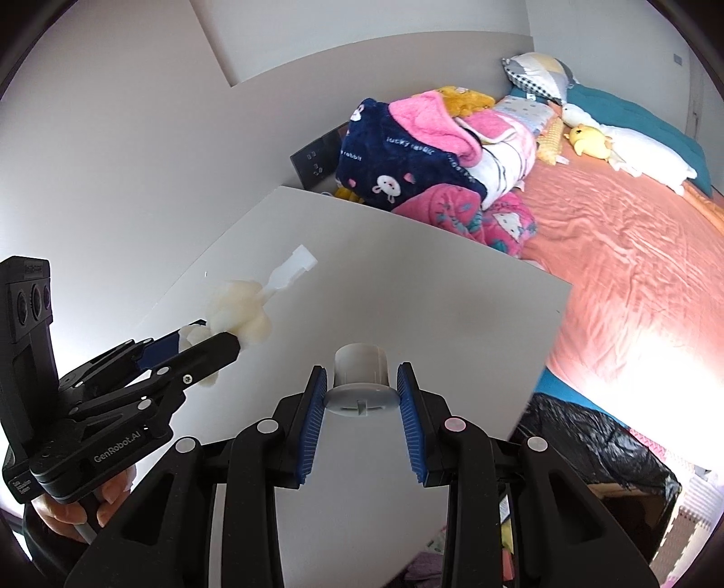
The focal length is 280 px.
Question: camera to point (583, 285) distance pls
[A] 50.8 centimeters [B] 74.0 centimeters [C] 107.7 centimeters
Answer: [A] 50.8 centimeters

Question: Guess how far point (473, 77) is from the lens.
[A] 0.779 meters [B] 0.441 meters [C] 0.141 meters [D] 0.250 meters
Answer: [A] 0.779 meters

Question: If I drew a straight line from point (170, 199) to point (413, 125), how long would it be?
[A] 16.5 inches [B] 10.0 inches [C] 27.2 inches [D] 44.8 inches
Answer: [A] 16.5 inches

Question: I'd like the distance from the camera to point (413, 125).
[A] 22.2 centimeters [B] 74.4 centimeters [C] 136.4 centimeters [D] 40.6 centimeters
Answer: [D] 40.6 centimeters

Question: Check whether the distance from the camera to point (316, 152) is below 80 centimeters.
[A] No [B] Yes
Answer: [B] Yes

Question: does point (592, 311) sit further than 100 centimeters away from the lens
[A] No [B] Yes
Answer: [A] No

